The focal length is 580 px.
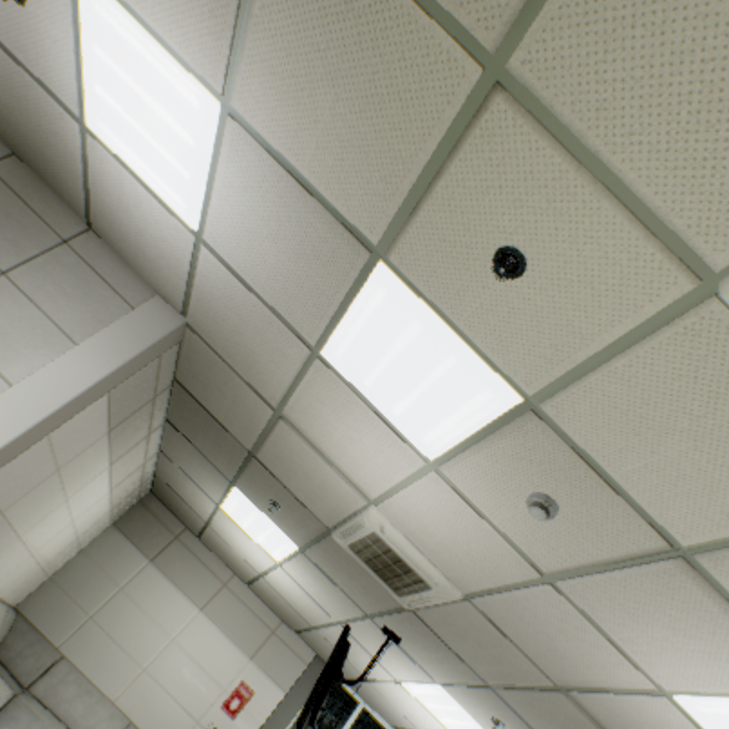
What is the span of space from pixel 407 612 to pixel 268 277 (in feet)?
11.2

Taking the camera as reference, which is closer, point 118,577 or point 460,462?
point 460,462

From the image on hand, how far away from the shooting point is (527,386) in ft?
8.68

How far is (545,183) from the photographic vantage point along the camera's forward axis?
2047 mm

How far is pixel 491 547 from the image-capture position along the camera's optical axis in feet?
12.0

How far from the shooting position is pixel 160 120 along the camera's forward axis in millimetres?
3198

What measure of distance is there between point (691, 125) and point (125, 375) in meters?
3.82

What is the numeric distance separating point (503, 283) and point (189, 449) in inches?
187

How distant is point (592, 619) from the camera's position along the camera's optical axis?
3.44 meters

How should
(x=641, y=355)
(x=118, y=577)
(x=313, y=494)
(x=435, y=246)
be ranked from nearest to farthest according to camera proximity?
1. (x=641, y=355)
2. (x=435, y=246)
3. (x=313, y=494)
4. (x=118, y=577)

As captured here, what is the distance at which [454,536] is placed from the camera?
385cm

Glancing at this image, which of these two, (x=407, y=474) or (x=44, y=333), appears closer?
(x=407, y=474)

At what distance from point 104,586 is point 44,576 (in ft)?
2.61

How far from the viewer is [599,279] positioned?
2123 millimetres

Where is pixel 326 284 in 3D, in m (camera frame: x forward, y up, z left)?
(3.13, 0.41, 0.20)

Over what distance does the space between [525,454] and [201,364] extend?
9.32ft

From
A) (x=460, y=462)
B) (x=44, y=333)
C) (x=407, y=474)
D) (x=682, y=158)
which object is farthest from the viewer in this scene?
(x=44, y=333)

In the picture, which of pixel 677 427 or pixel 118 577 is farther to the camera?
pixel 118 577

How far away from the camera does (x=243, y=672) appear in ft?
26.0

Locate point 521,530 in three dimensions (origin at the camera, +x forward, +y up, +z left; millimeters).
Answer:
(3330, -989, -929)

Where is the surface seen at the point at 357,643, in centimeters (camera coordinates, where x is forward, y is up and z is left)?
(675, -337, 8)

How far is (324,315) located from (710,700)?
3119 millimetres

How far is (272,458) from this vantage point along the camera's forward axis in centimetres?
499
